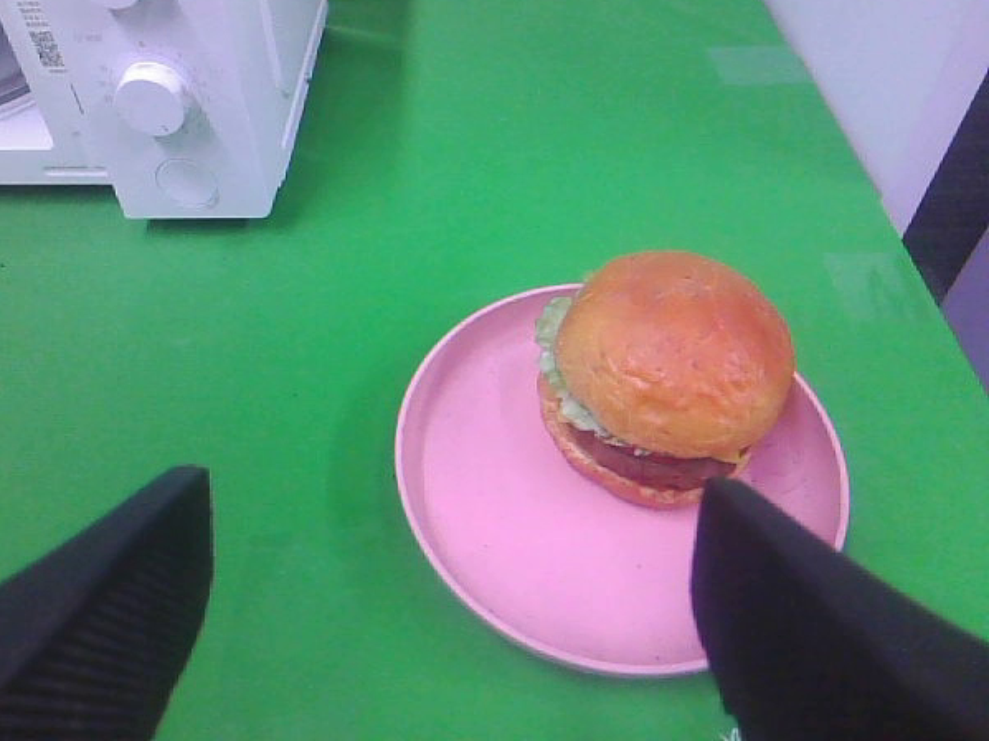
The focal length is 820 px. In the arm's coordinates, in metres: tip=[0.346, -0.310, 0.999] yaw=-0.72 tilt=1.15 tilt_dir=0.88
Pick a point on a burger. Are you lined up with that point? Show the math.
Burger: pixel (667, 365)
Going straight down, the gripper lands: below the image
Error right in the image ≈ 0.077 m
Error up in the image ≈ 0.155 m
Image right, in the arm's axes = (cos(yaw), sin(yaw)) = (cos(-0.72), sin(-0.72)) = (0.752, -0.659)
Image up, in the arm's axes = (-sin(yaw), cos(yaw)) = (0.659, 0.752)
Move = error right * image right + error up * image up = 0.077 * (0.752, -0.659) + 0.155 * (0.659, 0.752) = (0.160, 0.066) m
Goal = tip + move = (0.346, -0.310) + (0.160, 0.066) = (0.506, -0.244) m
Length of the move = sqrt(0.160^2 + 0.066^2) = 0.173 m
Lined up (within 0.02 m)? 0.173 >= 0.02, so no
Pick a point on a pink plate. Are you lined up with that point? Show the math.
Pink plate: pixel (577, 571)
Going straight down, the gripper lands: below the image
Error right in the image ≈ 0.041 m
Error up in the image ≈ 0.116 m
Image right, in the arm's axes = (cos(yaw), sin(yaw)) = (cos(-0.72), sin(-0.72)) = (0.752, -0.659)
Image up, in the arm's axes = (-sin(yaw), cos(yaw)) = (0.659, 0.752)
Move = error right * image right + error up * image up = 0.041 * (0.752, -0.659) + 0.116 * (0.659, 0.752) = (0.107, 0.060) m
Goal = tip + move = (0.346, -0.310) + (0.107, 0.060) = (0.453, -0.250) m
Length of the move = sqrt(0.107^2 + 0.060^2) = 0.123 m
Lined up (within 0.02 m)? 0.123 >= 0.02, so no
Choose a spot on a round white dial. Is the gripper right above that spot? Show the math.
Round white dial: pixel (154, 101)
Going straight down, the gripper lands: below the image
Error right in the image ≈ -0.164 m
Error up in the image ≈ 0.330 m
Image right, in the arm's axes = (cos(yaw), sin(yaw)) = (cos(-0.72), sin(-0.72)) = (0.752, -0.659)
Image up, in the arm's axes = (-sin(yaw), cos(yaw)) = (0.659, 0.752)
Move = error right * image right + error up * image up = -0.164 * (0.752, -0.659) + 0.330 * (0.659, 0.752) = (0.094, 0.356) m
Goal = tip + move = (0.346, -0.310) + (0.094, 0.356) = (0.440, 0.046) m
Length of the move = sqrt(0.094^2 + 0.356^2) = 0.368 m
Lined up (within 0.02 m)? 0.368 >= 0.02, so no
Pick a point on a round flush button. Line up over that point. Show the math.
Round flush button: pixel (190, 184)
Going straight down, the gripper lands: below the image
Error right in the image ≈ -0.168 m
Error up in the image ≈ 0.346 m
Image right, in the arm's axes = (cos(yaw), sin(yaw)) = (cos(-0.72), sin(-0.72)) = (0.752, -0.659)
Image up, in the arm's axes = (-sin(yaw), cos(yaw)) = (0.659, 0.752)
Move = error right * image right + error up * image up = -0.168 * (0.752, -0.659) + 0.346 * (0.659, 0.752) = (0.102, 0.371) m
Goal = tip + move = (0.346, -0.310) + (0.102, 0.371) = (0.448, 0.061) m
Length of the move = sqrt(0.102^2 + 0.371^2) = 0.385 m
Already lined up (within 0.02 m)? 0.385 >= 0.02, so no
